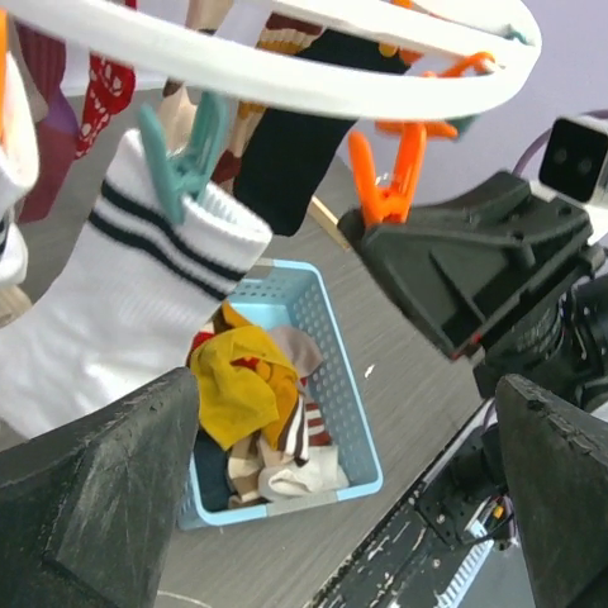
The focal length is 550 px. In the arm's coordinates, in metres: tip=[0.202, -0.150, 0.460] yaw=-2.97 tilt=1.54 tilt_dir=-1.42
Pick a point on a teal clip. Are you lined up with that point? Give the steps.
Teal clip: at (176, 157)
Where the gripper would land if lowered straight down: below the picture
Gap right in the picture ≈ -0.056 m
Gap up in the picture ≈ 0.089 m
Picture right, in the arm's axes = (cos(yaw), sin(yaw)) = (cos(-2.97), sin(-2.97)) = (-0.985, -0.171)
Picture up, in the arm's axes = (-sin(yaw), cos(yaw)) = (0.171, -0.985)
Move = gap right * picture right + gap up * picture up = -0.056 * (-0.985, -0.171) + 0.089 * (0.171, -0.985) = (0.070, -0.078) m
Goal = tip + move = (0.202, -0.150) + (0.070, -0.078) = (0.272, -0.228) m
Length of the move = sqrt(0.070^2 + (-0.078)^2) = 0.105 m
Lined up (within 0.02 m)? 0.105 >= 0.02, so no
